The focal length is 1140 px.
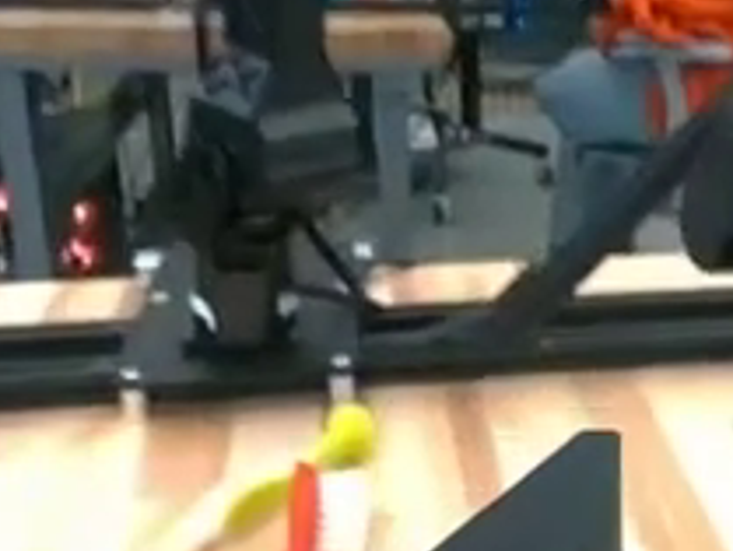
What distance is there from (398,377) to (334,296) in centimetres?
6.7

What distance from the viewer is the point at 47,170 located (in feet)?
7.174

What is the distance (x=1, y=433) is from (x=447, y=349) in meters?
0.229

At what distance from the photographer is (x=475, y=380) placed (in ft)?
2.143

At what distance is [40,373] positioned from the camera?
65.9 cm

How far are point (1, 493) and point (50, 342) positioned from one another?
133 mm

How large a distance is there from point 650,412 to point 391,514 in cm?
15.9

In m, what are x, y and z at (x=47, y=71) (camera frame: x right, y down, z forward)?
(-0.483, -0.321, 1.985)

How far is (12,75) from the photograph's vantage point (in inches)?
77.17

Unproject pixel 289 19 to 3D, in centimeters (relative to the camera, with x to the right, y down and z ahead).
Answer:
(-3.4, -12.4, 58.1)

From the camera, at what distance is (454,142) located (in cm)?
349.4

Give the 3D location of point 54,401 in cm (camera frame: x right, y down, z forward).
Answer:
(-15.8, 6.7, 65.9)

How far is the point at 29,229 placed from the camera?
2.099 meters

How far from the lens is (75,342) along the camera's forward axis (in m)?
0.698

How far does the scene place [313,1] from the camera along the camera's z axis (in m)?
0.580

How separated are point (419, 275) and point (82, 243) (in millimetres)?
1686

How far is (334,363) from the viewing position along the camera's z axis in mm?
640
